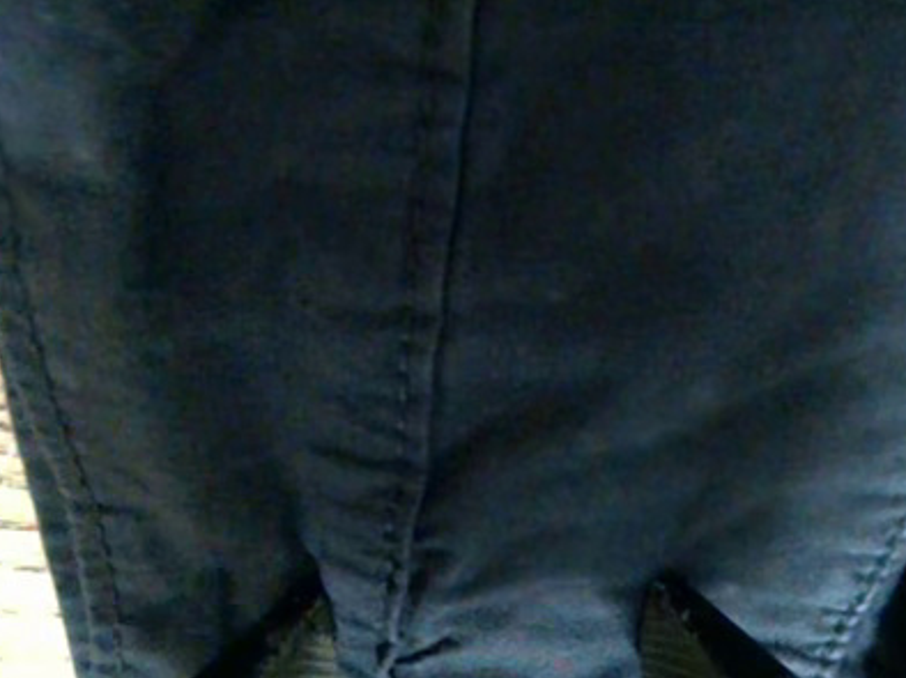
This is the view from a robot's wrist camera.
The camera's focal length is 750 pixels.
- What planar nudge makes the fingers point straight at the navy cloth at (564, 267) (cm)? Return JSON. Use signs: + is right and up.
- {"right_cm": 1.0, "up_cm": 4.5}
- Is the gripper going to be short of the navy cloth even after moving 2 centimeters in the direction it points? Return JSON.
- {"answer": false}
